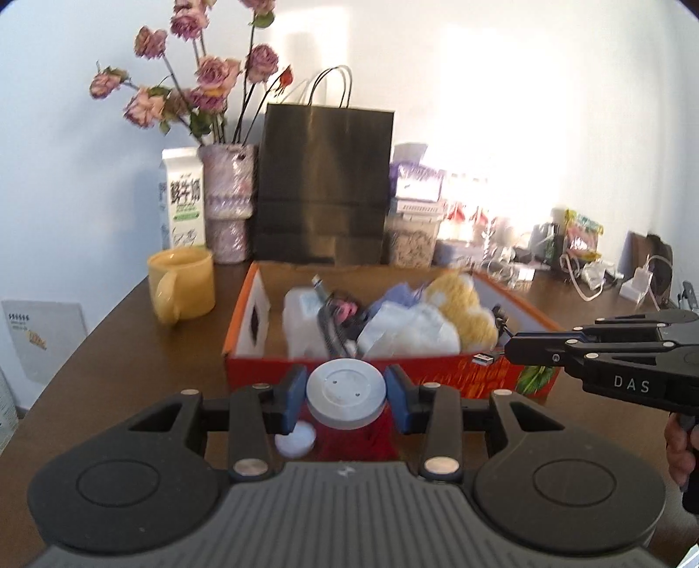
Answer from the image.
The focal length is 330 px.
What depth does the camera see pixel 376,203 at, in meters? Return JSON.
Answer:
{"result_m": 0.638}
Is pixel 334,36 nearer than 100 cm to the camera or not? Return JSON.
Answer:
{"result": true}
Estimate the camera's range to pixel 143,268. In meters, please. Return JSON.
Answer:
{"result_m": 0.714}
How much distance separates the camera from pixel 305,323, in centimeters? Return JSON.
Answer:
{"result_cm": 29.5}
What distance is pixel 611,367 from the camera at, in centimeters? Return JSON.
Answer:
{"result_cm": 11.3}
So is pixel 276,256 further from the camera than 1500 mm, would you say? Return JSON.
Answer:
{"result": false}
